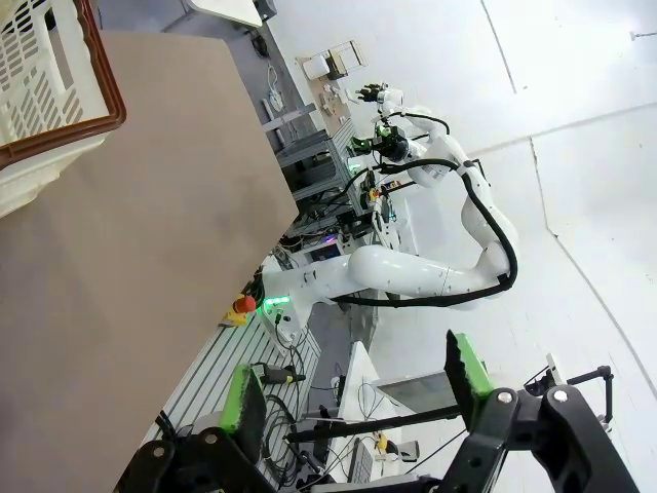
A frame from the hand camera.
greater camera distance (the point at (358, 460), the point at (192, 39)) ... point at (358, 460)
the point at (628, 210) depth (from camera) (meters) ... 3.5
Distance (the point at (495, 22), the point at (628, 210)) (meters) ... 2.7
